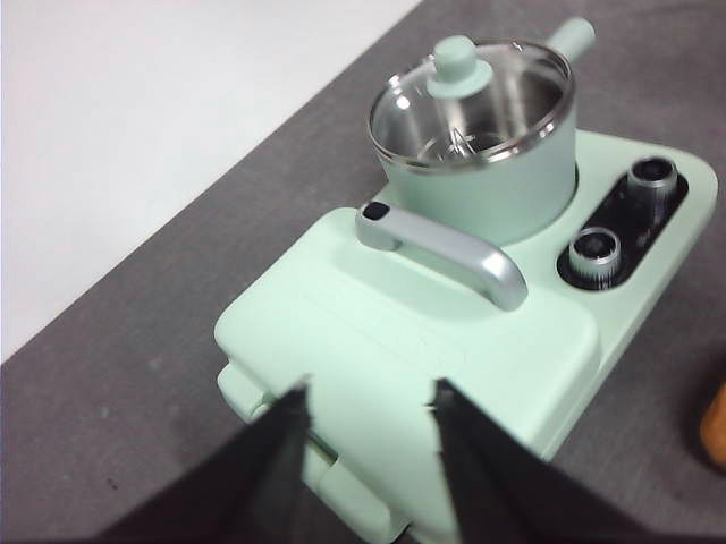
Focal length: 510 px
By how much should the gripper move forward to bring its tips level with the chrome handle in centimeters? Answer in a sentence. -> The forward distance from the fingertips along the gripper's pointing direction to the chrome handle is 20.5 centimetres.
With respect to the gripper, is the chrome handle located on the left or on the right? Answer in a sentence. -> To bring the tool in line with the chrome handle, nudge it right.
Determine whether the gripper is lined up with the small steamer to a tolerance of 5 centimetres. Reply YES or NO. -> NO
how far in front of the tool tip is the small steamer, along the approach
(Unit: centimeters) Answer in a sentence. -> The fingertips would come level with the small steamer after a forward move of 24.3 centimetres.
